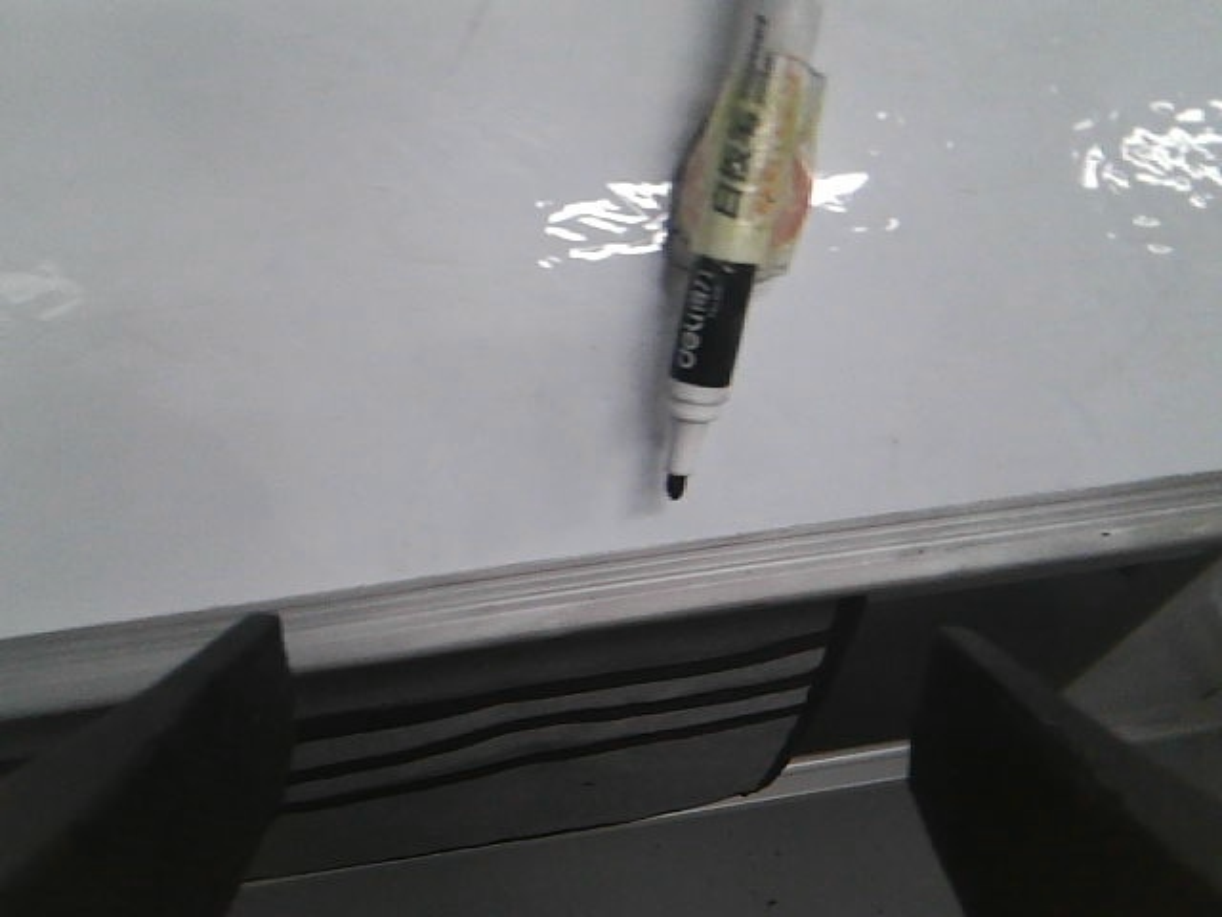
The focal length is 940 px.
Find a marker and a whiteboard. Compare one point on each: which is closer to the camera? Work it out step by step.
Marker: at (745, 191), depth ≈ 19.2 cm
Whiteboard: at (312, 348), depth ≈ 21.3 cm
Compare the depths: 19.2 < 21.3
Closer: marker
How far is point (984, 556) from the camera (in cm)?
24.8
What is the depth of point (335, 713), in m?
0.351
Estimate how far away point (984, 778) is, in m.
0.099
